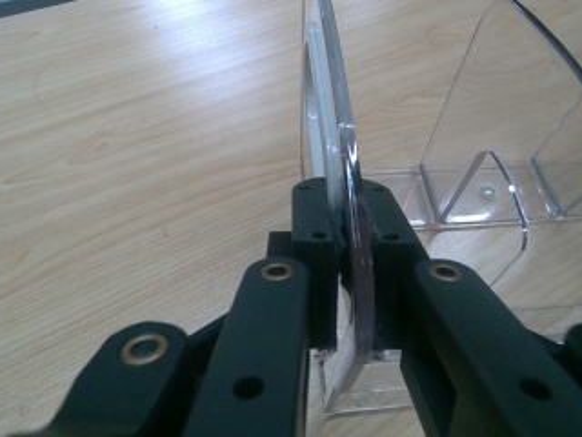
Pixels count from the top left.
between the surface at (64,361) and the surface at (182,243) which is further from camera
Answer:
The surface at (182,243)
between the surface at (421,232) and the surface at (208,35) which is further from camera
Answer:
The surface at (208,35)
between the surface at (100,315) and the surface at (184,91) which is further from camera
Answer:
The surface at (184,91)
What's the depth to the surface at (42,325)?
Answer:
~8.3 in
